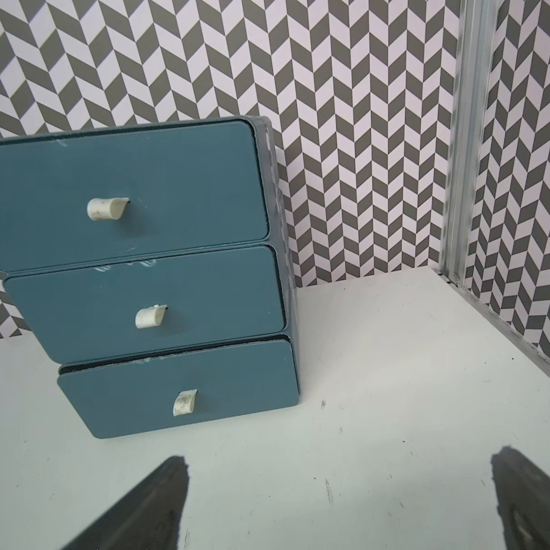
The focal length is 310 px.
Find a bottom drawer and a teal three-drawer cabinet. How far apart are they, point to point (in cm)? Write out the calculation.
Bottom drawer: pixel (183, 395), depth ≈ 25.5 cm
Teal three-drawer cabinet: pixel (125, 200), depth ≈ 18.3 cm
Gap in the image plane ≈ 13.3 cm
Depth gap = 25.5 − 18.3 = 7.2 cm
Distance = √(gap in the image plane² + depth gap²) = √(13.3² + 7.2²) = 15.1 cm
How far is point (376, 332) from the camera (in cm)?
38.5
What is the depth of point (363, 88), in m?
0.406
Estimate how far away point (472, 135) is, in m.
0.432
